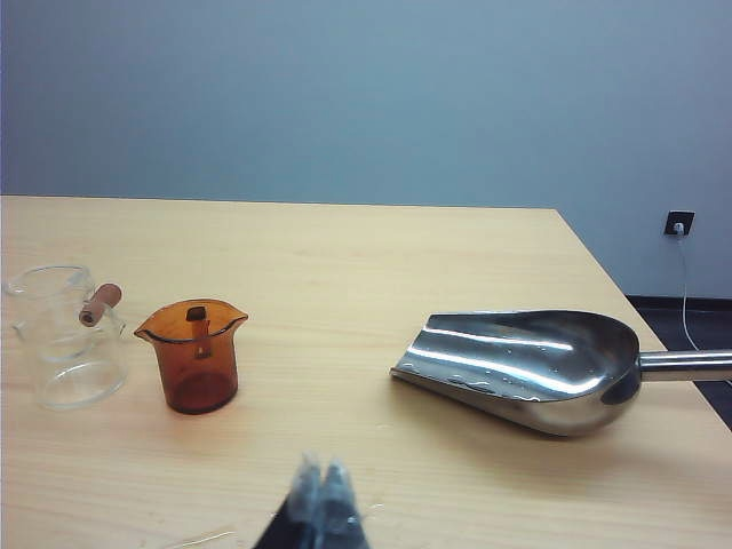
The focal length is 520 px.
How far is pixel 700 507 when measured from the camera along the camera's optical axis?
11.66 inches

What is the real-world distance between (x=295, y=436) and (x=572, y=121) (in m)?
1.558

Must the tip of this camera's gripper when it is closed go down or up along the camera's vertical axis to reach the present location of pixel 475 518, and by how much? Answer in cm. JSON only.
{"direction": "down", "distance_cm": 9.8}

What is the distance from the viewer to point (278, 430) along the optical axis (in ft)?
1.137

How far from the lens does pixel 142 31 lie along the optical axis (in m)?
1.459

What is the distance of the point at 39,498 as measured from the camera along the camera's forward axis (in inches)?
11.59

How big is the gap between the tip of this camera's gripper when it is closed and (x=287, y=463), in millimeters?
243

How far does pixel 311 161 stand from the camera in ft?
5.332

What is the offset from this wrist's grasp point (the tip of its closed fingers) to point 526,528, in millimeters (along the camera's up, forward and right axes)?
(-101, 186, 92)

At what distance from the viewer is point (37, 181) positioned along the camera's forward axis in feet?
5.395

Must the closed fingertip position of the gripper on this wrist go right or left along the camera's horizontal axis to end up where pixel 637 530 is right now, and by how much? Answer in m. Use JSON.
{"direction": "right", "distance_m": 0.153}

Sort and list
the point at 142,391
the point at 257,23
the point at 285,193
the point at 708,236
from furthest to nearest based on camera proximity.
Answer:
1. the point at 708,236
2. the point at 285,193
3. the point at 257,23
4. the point at 142,391

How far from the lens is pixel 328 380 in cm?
39.5

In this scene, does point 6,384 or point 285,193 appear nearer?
point 6,384

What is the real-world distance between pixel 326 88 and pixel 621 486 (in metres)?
1.424

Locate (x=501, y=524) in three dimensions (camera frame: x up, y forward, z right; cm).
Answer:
(-13.7, 28.5, 7.0)

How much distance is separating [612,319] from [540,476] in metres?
0.130

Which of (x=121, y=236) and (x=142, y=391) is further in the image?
(x=121, y=236)

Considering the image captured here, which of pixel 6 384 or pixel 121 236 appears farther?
pixel 121 236

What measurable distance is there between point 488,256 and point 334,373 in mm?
285

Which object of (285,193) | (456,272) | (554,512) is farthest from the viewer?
(285,193)

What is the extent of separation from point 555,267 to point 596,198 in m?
1.309

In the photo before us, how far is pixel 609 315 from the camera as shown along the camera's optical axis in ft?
1.613

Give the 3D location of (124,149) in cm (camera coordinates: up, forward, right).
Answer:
(37.8, 160.0, -76.1)

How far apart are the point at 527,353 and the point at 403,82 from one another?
1293 mm

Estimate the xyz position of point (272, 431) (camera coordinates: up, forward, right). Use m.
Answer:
(-0.105, 0.345, -0.066)

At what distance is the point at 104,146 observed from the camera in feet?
5.237
